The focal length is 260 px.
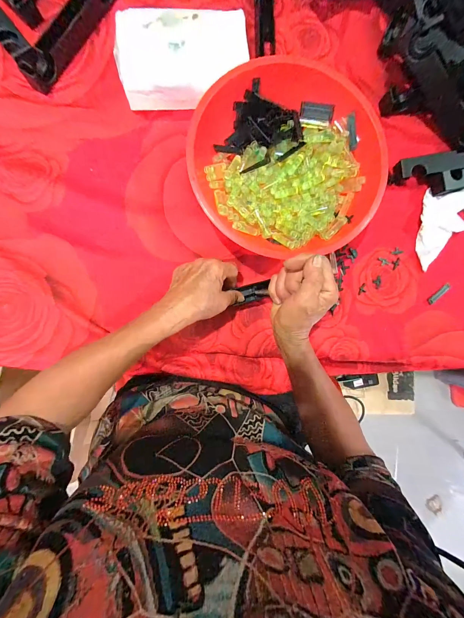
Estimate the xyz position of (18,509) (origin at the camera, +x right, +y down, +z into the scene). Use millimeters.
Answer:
(-155, 146, 188)

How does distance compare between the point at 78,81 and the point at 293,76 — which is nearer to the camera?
the point at 293,76

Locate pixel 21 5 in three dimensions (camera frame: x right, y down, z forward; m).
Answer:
(-0.292, -0.421, 0.359)

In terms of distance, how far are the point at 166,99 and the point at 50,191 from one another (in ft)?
0.65

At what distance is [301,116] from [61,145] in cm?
33.5

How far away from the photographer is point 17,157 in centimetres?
34.5

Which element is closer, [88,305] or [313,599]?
[313,599]

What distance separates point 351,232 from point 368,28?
1.231 feet

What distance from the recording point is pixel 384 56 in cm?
41.1

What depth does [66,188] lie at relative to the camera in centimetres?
34.7

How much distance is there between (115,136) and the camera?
0.37m

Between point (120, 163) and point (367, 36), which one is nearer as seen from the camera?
point (120, 163)

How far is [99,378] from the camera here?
274mm

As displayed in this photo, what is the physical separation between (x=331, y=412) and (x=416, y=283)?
25.2 cm

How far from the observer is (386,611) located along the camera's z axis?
16.7cm

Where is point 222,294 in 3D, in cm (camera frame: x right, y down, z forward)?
(-1.2, -1.7, 31.6)

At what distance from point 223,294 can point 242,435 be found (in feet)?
0.56

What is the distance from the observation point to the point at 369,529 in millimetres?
209

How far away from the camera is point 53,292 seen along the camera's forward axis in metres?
0.34

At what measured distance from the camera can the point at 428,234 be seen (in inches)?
15.79

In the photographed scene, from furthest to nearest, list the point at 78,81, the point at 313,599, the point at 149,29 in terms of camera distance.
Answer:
the point at 78,81 → the point at 149,29 → the point at 313,599

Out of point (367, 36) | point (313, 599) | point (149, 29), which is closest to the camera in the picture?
point (313, 599)

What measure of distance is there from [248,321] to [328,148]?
0.27 m
